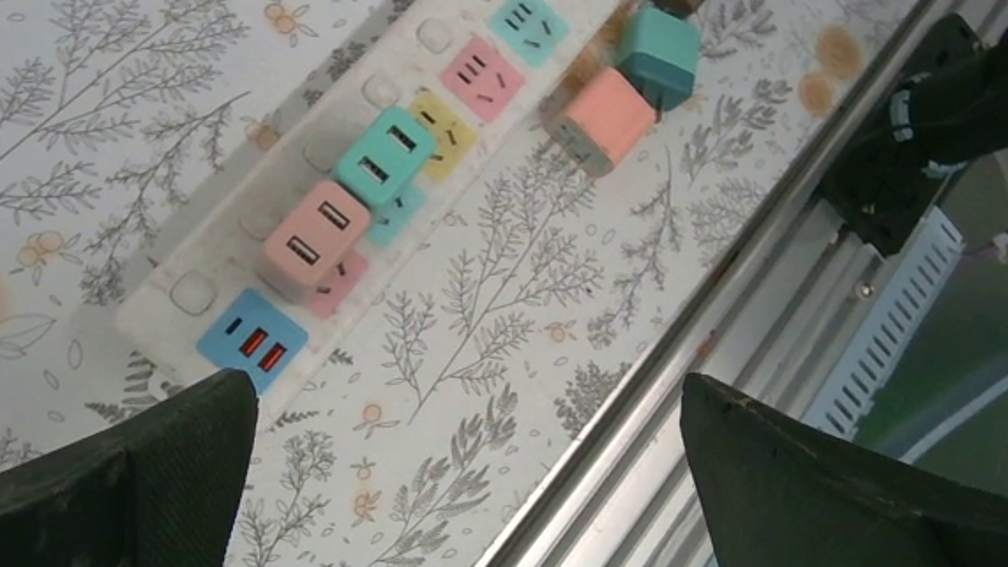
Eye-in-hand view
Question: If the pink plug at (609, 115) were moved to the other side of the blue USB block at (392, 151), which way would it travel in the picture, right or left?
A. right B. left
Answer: B

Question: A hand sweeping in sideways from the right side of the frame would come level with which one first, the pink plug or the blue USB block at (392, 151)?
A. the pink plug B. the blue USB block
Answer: A

